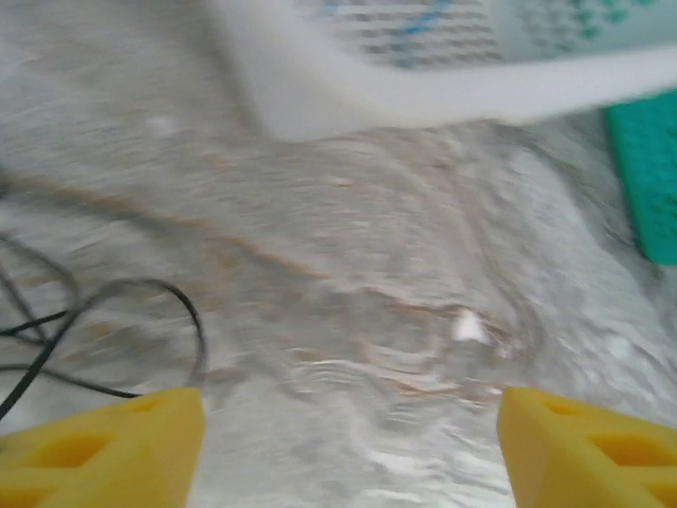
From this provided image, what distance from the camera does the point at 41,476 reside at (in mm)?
58

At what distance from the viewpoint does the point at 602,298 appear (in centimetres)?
28.0

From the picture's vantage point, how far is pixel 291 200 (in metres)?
0.19

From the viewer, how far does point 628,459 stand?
7.1 cm

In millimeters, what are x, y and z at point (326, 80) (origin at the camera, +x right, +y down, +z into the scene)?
(-4, -36, 87)

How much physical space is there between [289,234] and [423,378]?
0.317 feet

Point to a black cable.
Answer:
[181, 294]

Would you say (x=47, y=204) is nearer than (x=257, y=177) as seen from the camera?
Yes

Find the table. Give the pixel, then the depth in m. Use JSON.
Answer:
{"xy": [349, 275], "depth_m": 0.198}

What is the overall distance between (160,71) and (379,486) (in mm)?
205

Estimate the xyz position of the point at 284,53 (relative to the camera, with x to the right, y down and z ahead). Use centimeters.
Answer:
(-1.2, -4.1, 8.5)

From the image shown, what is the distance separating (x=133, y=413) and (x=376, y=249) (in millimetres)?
145

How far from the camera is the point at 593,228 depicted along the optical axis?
0.956 ft

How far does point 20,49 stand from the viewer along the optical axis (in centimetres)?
15.5

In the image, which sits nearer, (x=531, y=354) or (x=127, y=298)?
(x=127, y=298)

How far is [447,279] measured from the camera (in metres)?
0.22

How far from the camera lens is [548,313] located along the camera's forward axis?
25.4 centimetres

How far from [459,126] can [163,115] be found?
167mm

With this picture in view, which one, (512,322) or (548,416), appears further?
(512,322)
